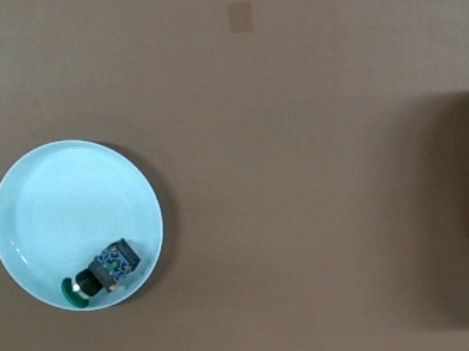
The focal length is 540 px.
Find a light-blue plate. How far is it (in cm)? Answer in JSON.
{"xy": [73, 196], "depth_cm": 58.3}
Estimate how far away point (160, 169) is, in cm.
57.8
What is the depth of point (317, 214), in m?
0.58
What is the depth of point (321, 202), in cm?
57.4
